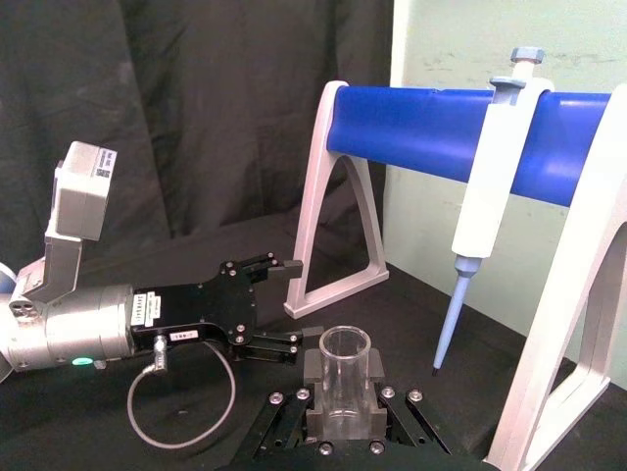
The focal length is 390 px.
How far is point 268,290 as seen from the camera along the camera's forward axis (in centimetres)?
56.0

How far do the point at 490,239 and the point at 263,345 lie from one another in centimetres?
19.0

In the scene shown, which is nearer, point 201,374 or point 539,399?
point 539,399

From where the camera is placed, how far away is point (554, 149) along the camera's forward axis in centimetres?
24.8

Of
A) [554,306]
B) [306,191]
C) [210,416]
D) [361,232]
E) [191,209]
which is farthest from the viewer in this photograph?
[361,232]

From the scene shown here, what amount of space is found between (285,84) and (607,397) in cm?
67.1

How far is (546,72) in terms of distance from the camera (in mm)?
619

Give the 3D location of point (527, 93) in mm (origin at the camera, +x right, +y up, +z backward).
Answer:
(135, 90, -241)

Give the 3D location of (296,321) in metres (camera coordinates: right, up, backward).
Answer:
(-0.021, -0.109, -0.498)

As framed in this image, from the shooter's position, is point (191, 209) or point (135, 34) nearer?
point (135, 34)

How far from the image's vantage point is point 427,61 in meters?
0.80

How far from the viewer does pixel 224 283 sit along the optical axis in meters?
0.34

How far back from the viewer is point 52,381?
407 millimetres

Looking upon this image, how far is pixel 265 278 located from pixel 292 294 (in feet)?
0.45

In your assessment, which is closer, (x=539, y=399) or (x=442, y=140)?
(x=539, y=399)

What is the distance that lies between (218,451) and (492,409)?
0.838 feet

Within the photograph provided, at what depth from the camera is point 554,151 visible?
248 millimetres

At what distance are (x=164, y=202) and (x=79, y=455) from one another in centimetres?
46.8

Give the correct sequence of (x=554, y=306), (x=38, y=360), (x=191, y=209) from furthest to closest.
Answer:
(x=191, y=209) → (x=38, y=360) → (x=554, y=306)

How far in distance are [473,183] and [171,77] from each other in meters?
0.56

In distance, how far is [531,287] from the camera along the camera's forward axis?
750mm

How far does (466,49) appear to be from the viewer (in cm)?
71.9

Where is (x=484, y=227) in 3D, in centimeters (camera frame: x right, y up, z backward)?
(11.7, 0.6, -26.3)
